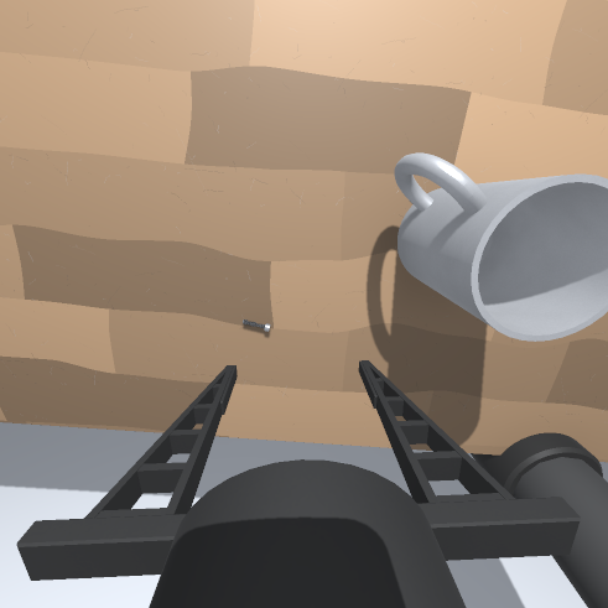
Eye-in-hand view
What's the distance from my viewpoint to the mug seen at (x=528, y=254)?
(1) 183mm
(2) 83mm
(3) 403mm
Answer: (1) 183mm
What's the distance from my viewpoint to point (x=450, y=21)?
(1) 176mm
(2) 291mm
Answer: (1) 176mm
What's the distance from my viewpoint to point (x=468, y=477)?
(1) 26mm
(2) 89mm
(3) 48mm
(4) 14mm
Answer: (2) 89mm
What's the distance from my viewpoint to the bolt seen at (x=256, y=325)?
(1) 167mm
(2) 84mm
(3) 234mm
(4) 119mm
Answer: (3) 234mm
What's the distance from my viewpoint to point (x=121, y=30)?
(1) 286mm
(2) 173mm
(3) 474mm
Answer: (2) 173mm
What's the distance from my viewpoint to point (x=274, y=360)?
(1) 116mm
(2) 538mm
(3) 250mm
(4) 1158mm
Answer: (3) 250mm
